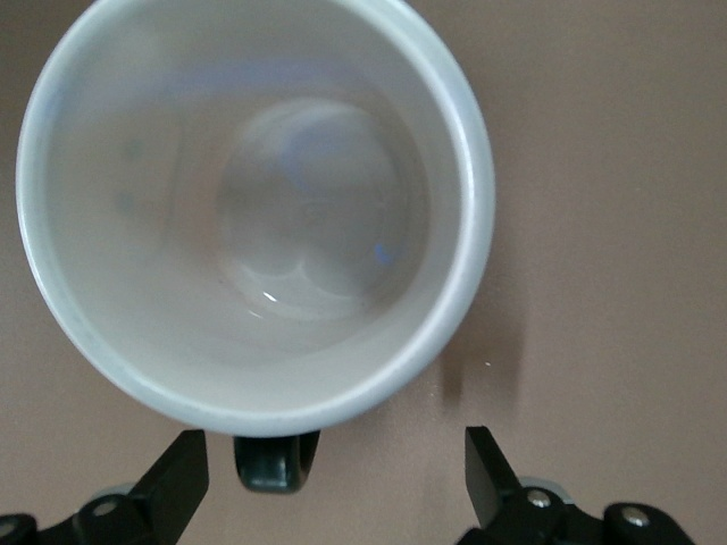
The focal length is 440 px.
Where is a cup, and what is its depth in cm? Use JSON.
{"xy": [256, 178], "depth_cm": 16.7}
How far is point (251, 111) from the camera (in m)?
0.16
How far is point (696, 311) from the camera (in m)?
0.17
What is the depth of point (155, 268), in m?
0.12
